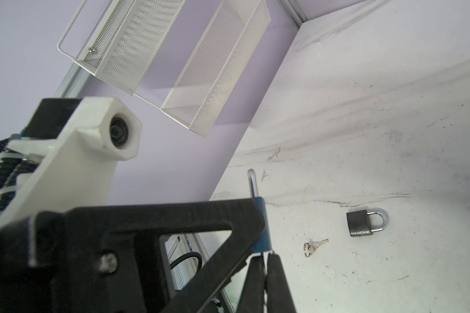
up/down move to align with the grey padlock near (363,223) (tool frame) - 0.12 m down.
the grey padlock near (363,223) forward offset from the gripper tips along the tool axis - 0.14 m.
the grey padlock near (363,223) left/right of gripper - Right.
